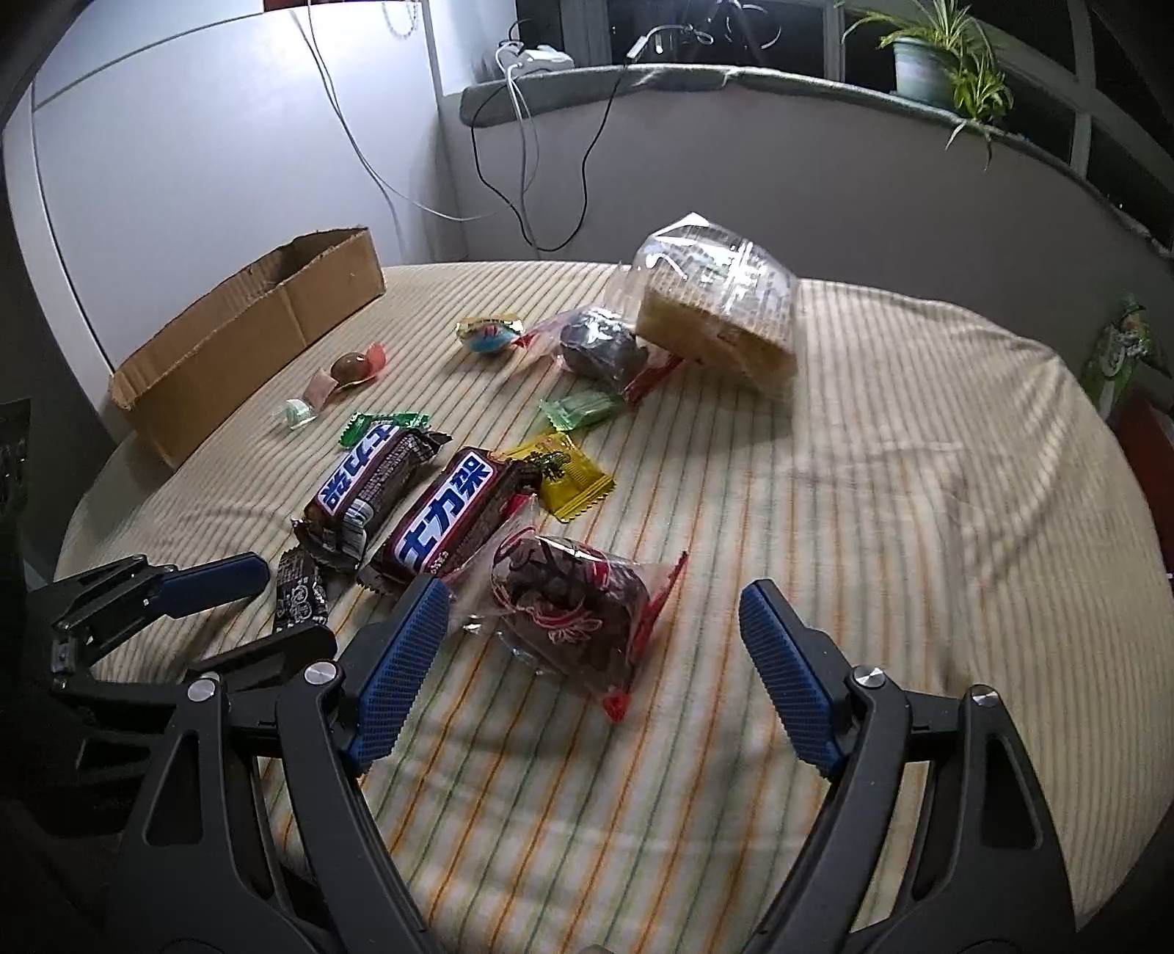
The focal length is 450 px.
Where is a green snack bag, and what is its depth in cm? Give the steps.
Position in the image: (585, 409)
Edge pixels: (547, 417), (624, 401)
Apparent size = √((624 - 547)² + (417 - 401)²) = 79 px
Physical size ≈ 3.8 cm
Depth = focal length · physical size / apparent size = 450 · 3.8 / 79 = 21.6 cm
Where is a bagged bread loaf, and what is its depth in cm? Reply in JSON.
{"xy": [715, 299], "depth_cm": 19.7}
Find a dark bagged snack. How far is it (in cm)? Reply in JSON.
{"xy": [368, 481], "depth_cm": 17.1}
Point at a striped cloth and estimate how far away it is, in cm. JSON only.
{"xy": [939, 505], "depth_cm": 15.1}
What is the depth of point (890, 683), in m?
0.065
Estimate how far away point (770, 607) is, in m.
0.099
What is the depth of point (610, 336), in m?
0.218
